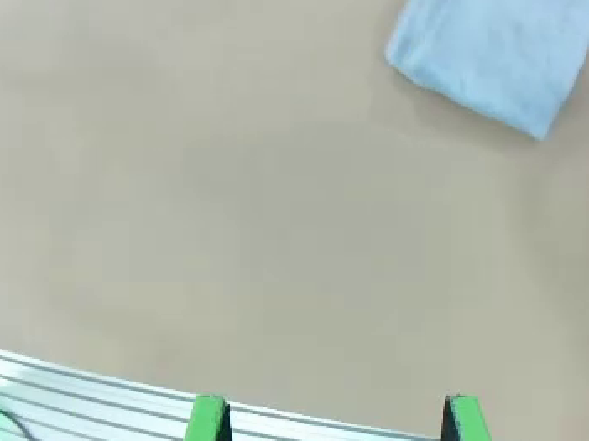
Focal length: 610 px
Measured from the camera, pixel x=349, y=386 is 61.2 centimeters away.
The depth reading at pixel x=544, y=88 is 54.9 centimeters.
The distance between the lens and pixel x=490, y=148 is 59.3 centimeters.
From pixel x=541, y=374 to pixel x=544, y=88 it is 28.8 centimeters.
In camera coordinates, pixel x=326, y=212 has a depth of 62.5 centimeters.
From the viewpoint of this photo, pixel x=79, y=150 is 68.9 centimeters away.
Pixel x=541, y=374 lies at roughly 57.1 centimeters from the camera.
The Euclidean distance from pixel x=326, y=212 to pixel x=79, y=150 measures 30.3 centimeters.
